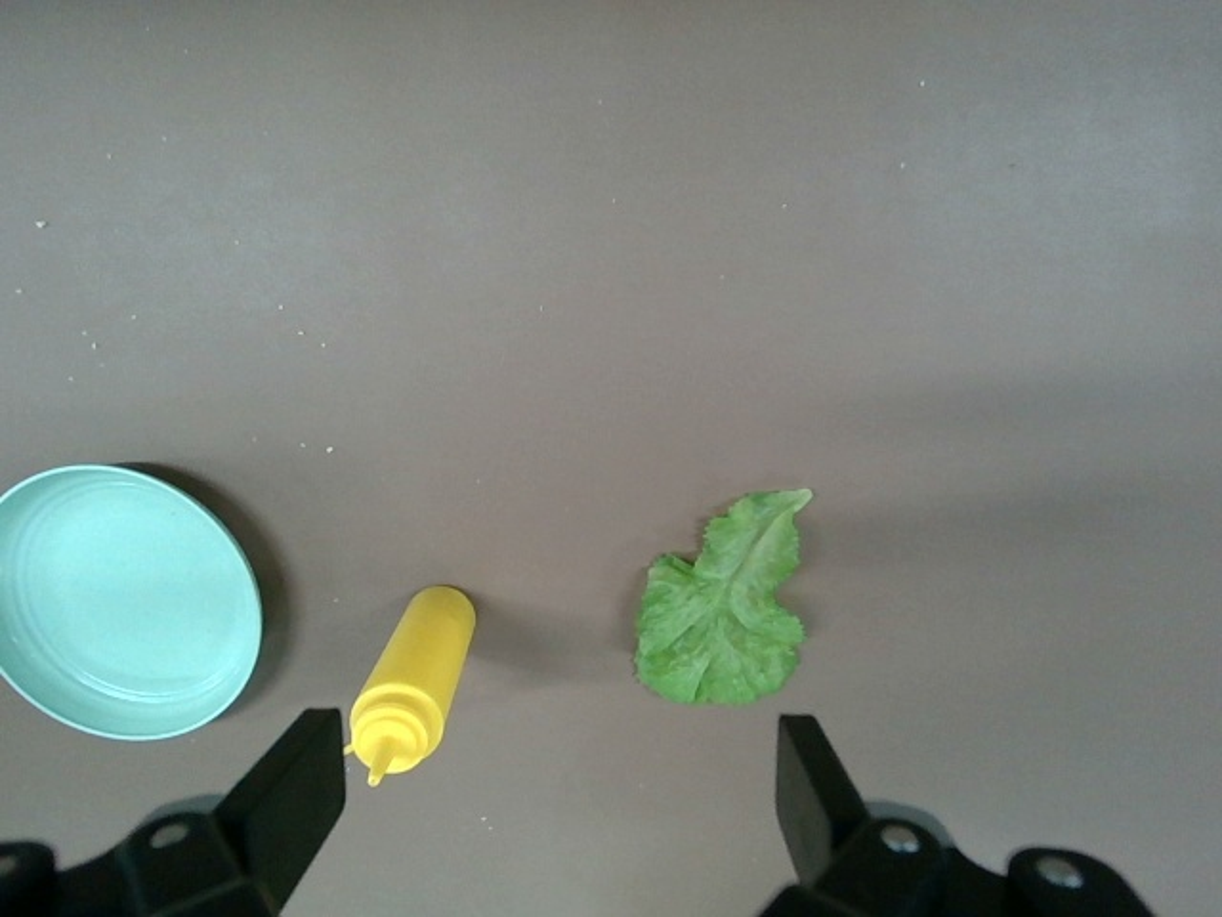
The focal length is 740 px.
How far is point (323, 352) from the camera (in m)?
0.47
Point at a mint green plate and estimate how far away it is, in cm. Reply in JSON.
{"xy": [128, 593], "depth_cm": 51.2}
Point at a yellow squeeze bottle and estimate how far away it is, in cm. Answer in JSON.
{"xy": [401, 707], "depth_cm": 35.8}
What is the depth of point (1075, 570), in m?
0.49
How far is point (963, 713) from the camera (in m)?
0.52
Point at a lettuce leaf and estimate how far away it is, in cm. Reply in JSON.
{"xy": [718, 640], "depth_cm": 50.0}
